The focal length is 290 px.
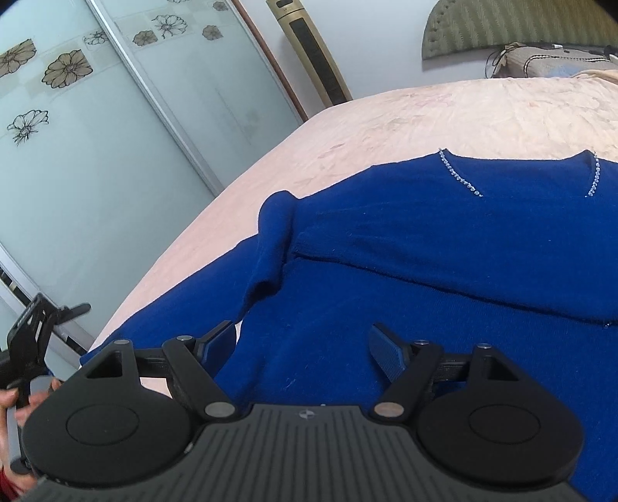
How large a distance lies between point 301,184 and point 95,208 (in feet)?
2.156

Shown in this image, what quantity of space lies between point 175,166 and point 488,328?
1.006 m

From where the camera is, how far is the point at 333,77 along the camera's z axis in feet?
3.503

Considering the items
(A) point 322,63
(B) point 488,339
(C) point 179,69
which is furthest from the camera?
(A) point 322,63

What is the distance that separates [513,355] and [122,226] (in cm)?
92.6

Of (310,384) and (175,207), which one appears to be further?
(175,207)

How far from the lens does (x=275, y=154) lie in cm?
60.5

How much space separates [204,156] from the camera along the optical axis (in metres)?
0.963

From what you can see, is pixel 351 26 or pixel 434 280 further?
pixel 351 26

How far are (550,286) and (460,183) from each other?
0.153 meters

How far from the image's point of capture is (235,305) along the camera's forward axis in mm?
257

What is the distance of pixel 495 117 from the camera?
0.325 metres

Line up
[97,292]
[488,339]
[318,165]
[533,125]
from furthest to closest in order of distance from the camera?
[97,292]
[318,165]
[533,125]
[488,339]

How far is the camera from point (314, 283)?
23.8 cm

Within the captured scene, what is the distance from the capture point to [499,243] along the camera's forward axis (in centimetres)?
17.6

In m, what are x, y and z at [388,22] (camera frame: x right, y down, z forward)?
(0.380, -1.093, 0.963)

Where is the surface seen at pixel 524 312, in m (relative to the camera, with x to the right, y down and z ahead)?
(0.134, 0.033, 0.137)

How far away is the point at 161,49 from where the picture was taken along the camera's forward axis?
2.490 ft

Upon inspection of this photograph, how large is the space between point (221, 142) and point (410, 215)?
984 millimetres

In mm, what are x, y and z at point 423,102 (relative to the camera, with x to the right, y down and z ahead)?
(235, -314, 484)

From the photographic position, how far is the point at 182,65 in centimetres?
85.2

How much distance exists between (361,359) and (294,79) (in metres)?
1.597

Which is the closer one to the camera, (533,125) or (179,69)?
(533,125)
